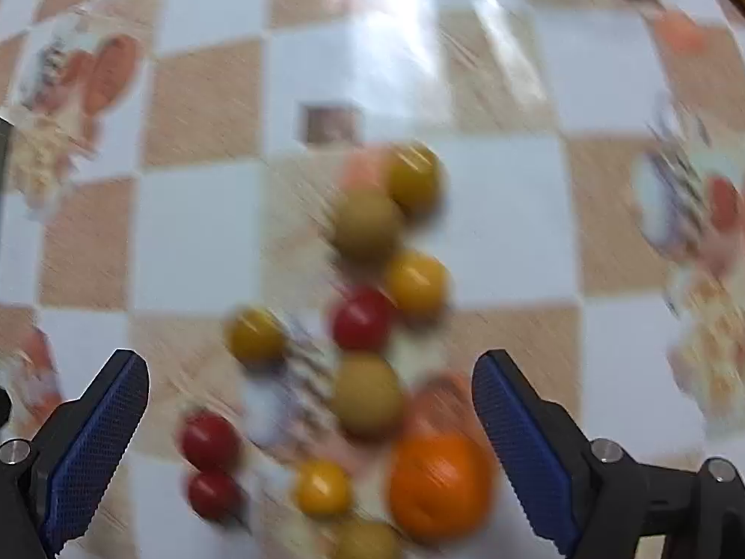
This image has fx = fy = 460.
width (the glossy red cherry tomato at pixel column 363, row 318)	0.021 m
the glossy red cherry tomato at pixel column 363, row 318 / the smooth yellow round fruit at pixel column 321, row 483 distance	0.062 m
